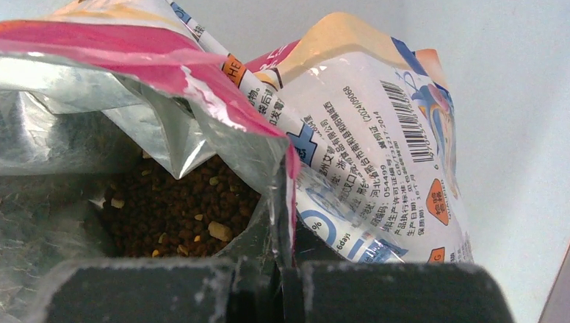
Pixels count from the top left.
| the spot at pixel (39, 29) or the spot at pixel (364, 200) nearer camera | the spot at pixel (39, 29) |
| range to the spot at pixel (265, 39) | 28 centimetres |
| Distance (the spot at pixel (265, 39), the spot at pixel (529, 107)) | 30 centimetres |
